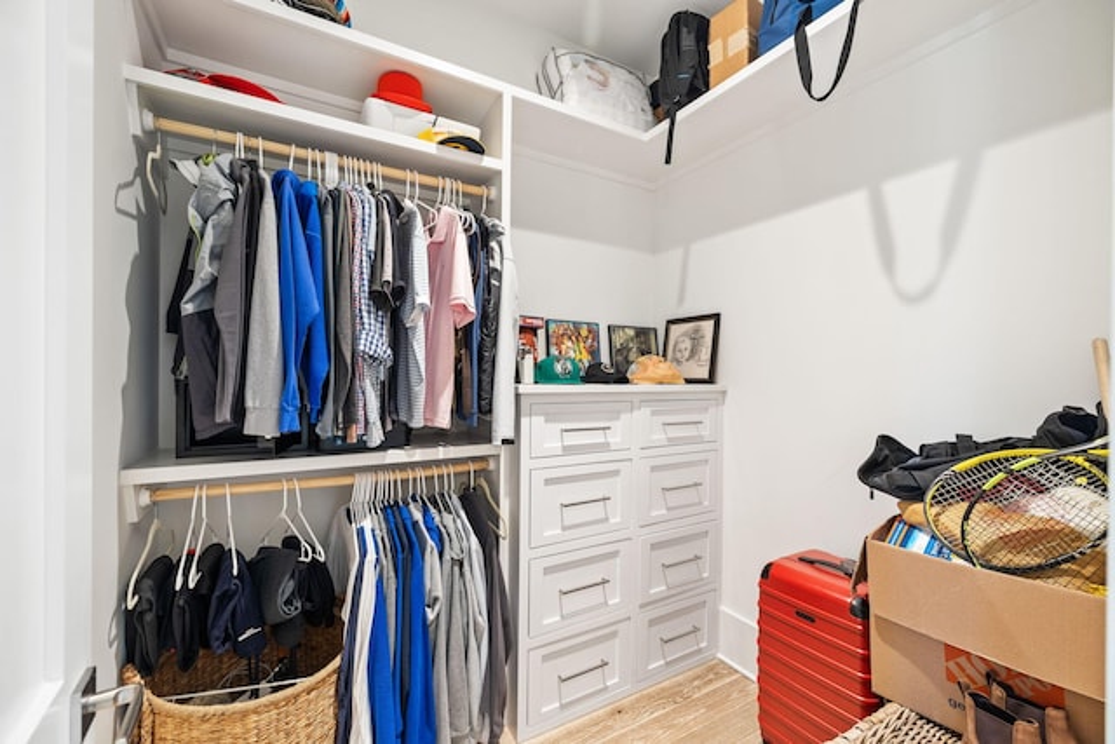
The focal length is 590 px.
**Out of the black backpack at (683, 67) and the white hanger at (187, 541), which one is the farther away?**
The black backpack

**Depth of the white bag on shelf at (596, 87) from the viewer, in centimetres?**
245.7cm

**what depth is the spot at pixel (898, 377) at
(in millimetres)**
2010mm

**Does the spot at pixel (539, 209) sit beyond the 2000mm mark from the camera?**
Yes

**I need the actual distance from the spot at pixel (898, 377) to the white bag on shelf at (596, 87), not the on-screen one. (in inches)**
63.8in

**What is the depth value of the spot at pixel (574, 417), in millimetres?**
2131mm

